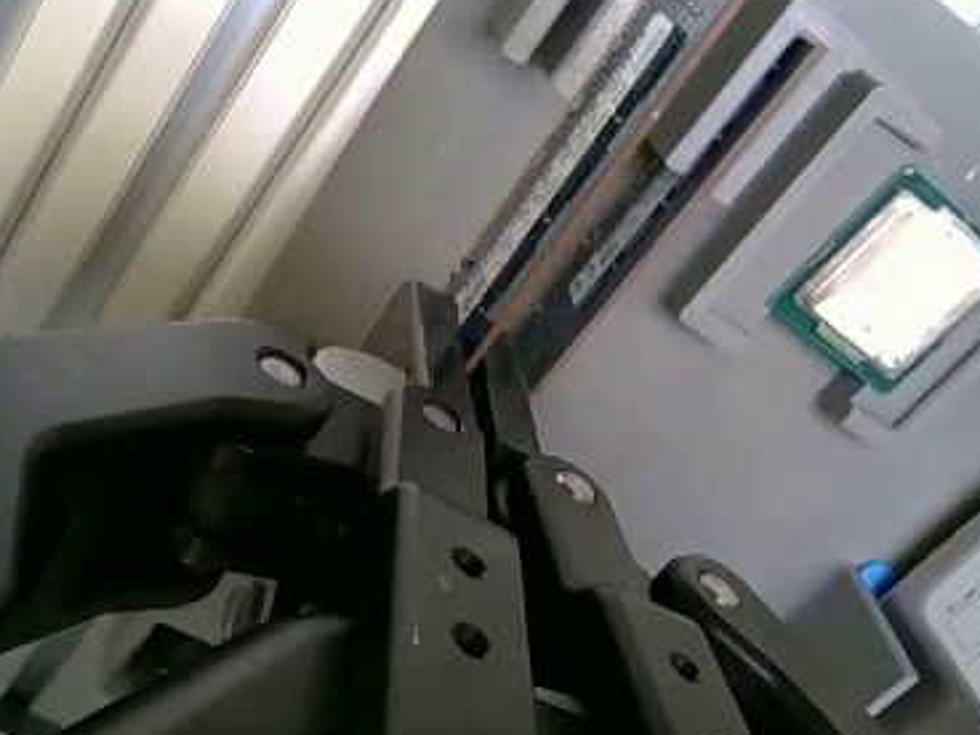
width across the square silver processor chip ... 1.2 in
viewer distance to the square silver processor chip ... 8.2 in
